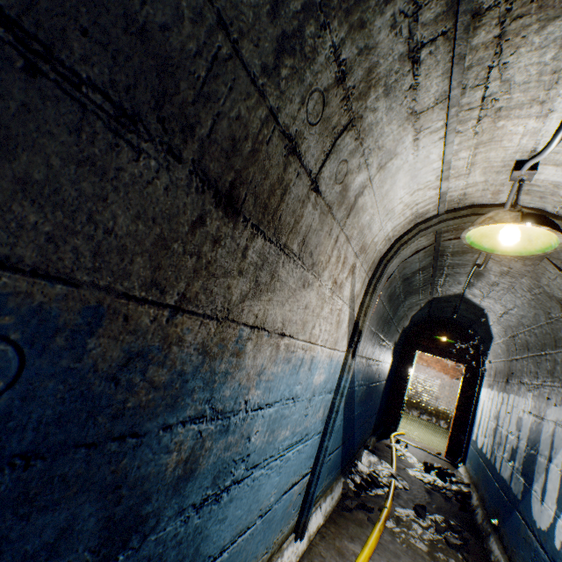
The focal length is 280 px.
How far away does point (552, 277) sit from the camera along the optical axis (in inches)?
101

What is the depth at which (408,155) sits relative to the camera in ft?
5.42

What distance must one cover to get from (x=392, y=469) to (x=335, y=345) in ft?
11.9

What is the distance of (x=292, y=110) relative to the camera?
0.95 metres

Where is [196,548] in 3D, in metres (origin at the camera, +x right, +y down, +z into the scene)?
(-0.32, 1.01, 1.07)

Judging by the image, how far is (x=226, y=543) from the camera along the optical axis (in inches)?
49.8

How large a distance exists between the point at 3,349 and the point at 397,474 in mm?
5296

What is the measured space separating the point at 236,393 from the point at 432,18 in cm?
159

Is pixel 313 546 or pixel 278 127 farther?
pixel 313 546

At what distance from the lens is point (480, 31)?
1.12 meters

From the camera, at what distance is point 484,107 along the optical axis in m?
1.44

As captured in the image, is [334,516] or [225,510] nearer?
[225,510]

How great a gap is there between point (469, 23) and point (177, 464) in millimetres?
1886

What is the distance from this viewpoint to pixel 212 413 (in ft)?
3.19

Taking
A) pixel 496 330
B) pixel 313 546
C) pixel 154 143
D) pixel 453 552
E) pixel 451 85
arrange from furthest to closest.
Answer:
pixel 496 330, pixel 453 552, pixel 313 546, pixel 451 85, pixel 154 143

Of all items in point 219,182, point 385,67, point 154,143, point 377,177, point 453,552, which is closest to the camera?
point 154,143

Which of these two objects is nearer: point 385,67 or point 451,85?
point 385,67

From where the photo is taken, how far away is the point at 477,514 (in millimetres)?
3869

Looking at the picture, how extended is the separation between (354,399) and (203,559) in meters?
2.37

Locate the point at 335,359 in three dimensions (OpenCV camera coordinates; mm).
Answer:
(424, 607, 2172)

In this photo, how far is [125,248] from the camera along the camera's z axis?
59 cm

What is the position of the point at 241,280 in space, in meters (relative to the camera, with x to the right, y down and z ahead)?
(-0.14, 0.00, 0.95)

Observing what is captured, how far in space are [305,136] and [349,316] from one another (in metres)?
1.53
